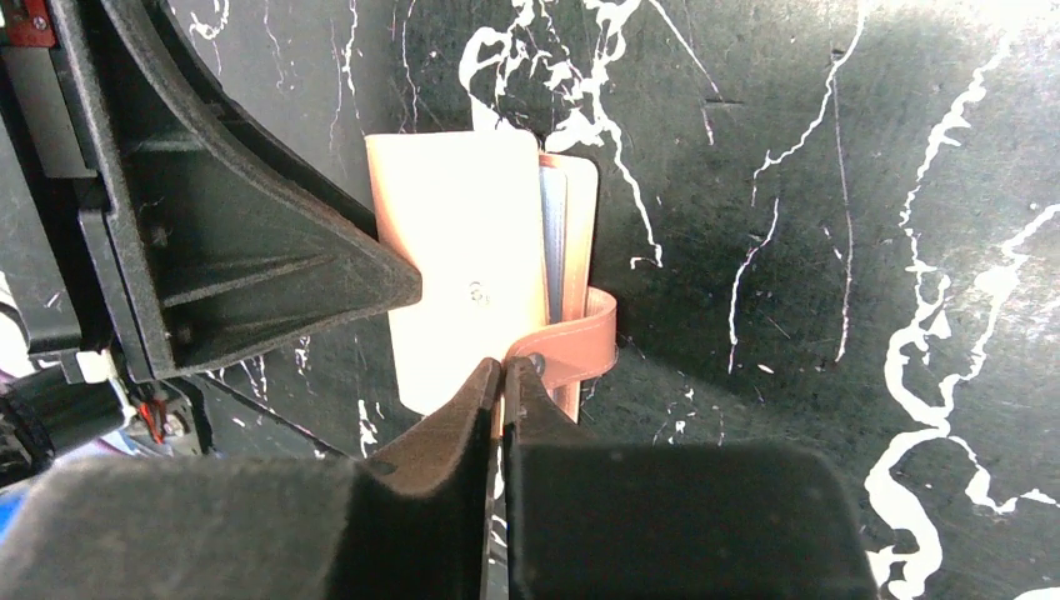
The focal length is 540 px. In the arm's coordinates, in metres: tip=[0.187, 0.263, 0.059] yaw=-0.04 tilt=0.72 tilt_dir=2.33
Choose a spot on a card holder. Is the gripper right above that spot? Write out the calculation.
Card holder: pixel (456, 269)
Where the gripper would land: (536, 343)
Gap right in the image: about -0.034 m
Gap up in the image: about 0.017 m
Image right, in the arm's axes = (cos(yaw), sin(yaw)) = (cos(-0.04), sin(-0.04)) = (0.999, -0.040)
Image up, in the arm's axes = (-sin(yaw), cos(yaw)) = (0.040, 0.999)
Move = gap right * image right + gap up * image up = -0.034 * (0.999, -0.040) + 0.017 * (0.040, 0.999) = (-0.033, 0.018) m
Target = tip + move = (0.187, 0.263) + (-0.033, 0.018) = (0.154, 0.281) m
Distance to move = sqrt((-0.033)^2 + 0.018^2) = 0.038 m
Lined up (within 0.02 m)? 0.038 >= 0.02, so no
